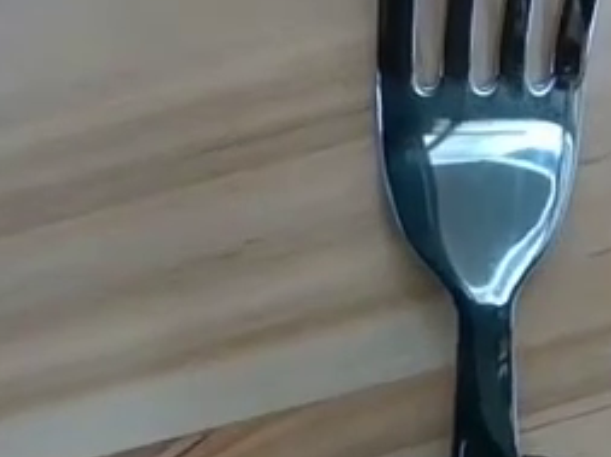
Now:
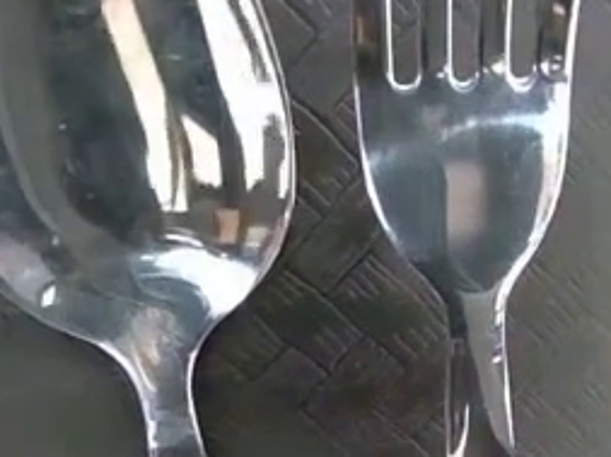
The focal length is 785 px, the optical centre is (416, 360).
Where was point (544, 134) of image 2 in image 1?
moved
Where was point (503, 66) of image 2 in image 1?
moved
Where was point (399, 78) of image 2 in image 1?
moved
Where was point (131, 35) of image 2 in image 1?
out of view
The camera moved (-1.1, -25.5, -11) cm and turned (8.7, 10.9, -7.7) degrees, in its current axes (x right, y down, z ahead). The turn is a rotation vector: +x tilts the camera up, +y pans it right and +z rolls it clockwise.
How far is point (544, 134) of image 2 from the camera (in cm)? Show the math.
In image 1: it moved, so can't triangulate
Estimated depth ~ 9.0 cm
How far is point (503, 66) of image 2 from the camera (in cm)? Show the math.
In image 1: it moved, so can't triangulate
Estimated depth ~ 8.9 cm
